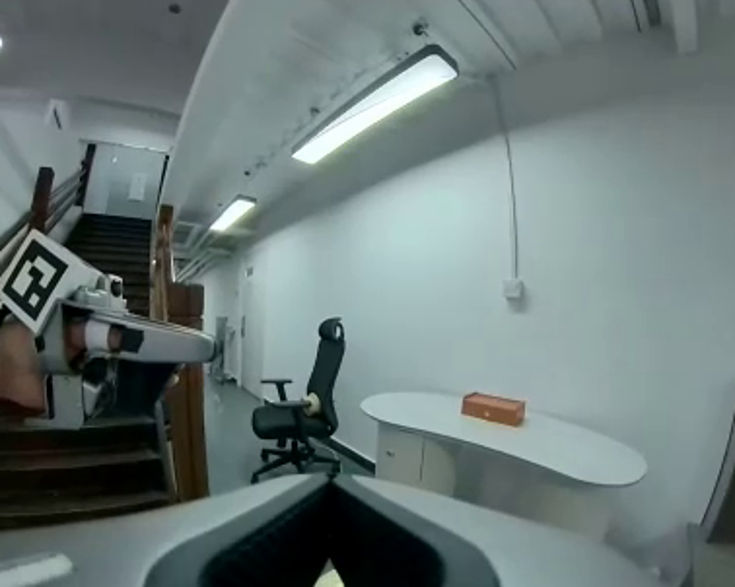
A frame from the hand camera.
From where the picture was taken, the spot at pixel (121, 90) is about 3.56 metres away.
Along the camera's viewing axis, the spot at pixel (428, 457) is 1.12 metres out.
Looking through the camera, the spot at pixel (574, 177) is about 1.21 metres away.
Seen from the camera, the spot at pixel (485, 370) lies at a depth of 1.47 metres.
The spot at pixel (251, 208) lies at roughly 3.84 metres from the camera.
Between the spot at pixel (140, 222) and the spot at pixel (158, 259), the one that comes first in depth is the spot at pixel (158, 259).
